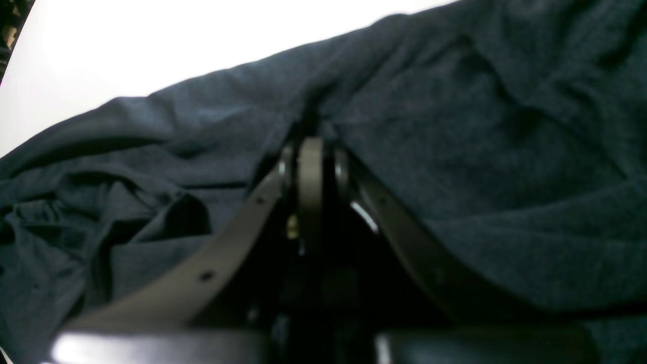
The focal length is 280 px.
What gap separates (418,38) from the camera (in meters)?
0.118

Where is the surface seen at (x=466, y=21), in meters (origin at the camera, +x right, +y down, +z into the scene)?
(0.059, -0.067, 0.114)

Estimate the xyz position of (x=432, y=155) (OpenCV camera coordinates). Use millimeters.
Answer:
(44, -11, 112)

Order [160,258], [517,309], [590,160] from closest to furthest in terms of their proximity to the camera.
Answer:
[517,309] → [590,160] → [160,258]

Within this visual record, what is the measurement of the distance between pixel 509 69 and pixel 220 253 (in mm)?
123

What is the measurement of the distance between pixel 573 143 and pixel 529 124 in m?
0.016

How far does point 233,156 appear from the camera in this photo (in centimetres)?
14.3

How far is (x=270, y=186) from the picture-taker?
8.8cm

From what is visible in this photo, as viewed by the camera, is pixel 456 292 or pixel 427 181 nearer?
pixel 456 292

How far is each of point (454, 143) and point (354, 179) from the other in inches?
1.93

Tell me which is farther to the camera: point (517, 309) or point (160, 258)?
point (160, 258)

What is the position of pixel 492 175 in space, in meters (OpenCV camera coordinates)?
(0.063, -0.003, 0.104)

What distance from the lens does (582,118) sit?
98 mm

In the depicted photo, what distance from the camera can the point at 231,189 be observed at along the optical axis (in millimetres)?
142

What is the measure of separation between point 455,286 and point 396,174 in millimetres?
67

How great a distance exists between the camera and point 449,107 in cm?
11.3

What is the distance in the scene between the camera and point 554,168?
0.326 ft

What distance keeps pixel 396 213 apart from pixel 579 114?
0.275 ft

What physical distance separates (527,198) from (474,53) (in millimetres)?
61

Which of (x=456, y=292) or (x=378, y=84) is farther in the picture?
(x=378, y=84)

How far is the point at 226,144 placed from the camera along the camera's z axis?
14.4 cm

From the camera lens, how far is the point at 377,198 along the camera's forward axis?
8.0 centimetres

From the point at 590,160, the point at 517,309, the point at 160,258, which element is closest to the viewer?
the point at 517,309
